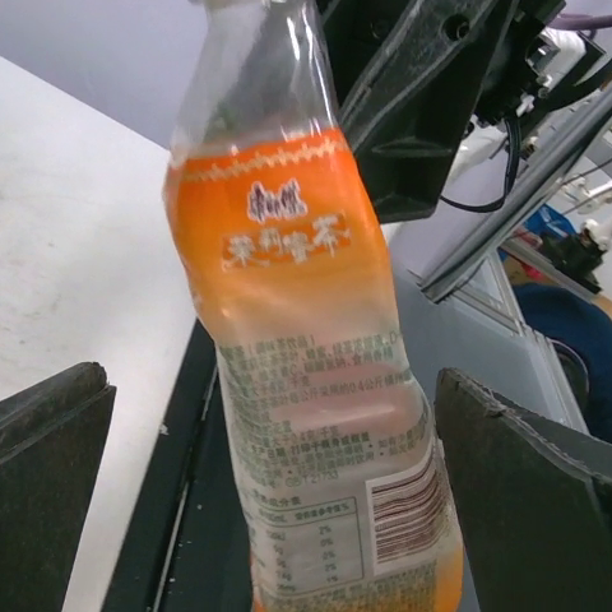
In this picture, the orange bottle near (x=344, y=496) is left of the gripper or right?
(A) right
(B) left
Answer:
(A) right
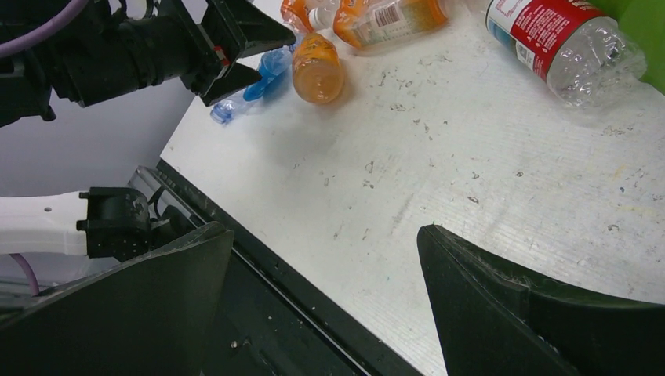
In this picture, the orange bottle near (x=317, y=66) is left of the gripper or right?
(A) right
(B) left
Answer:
(B) left
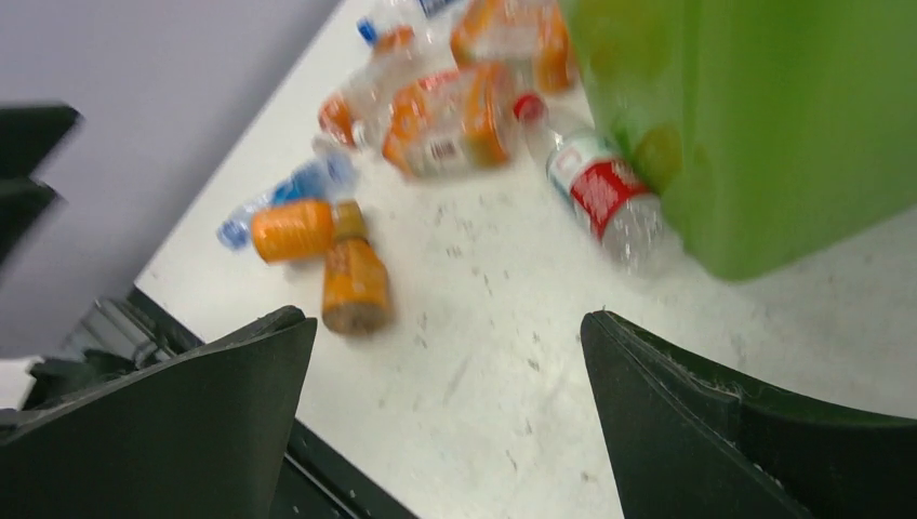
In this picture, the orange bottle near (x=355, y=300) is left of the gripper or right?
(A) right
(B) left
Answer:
(B) left
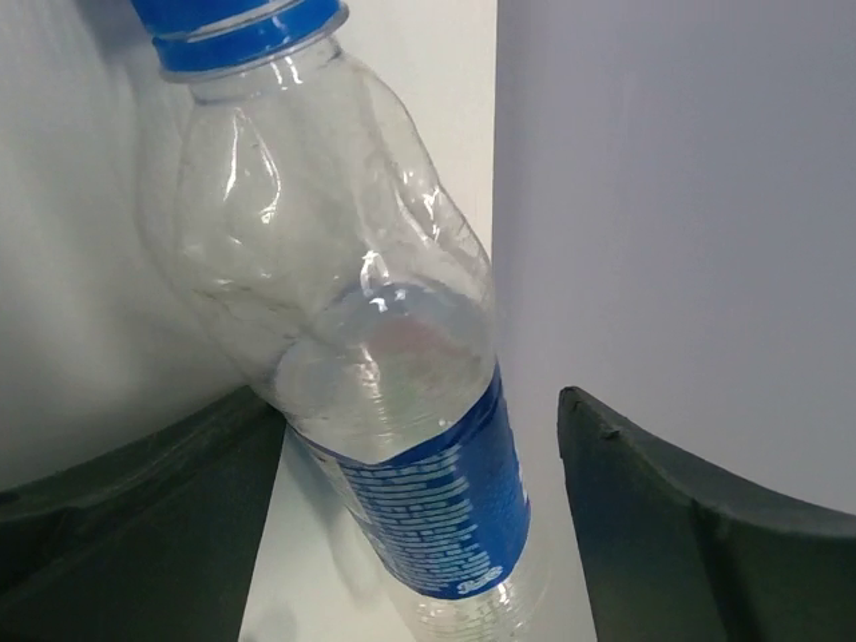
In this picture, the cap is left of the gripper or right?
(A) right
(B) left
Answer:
(B) left
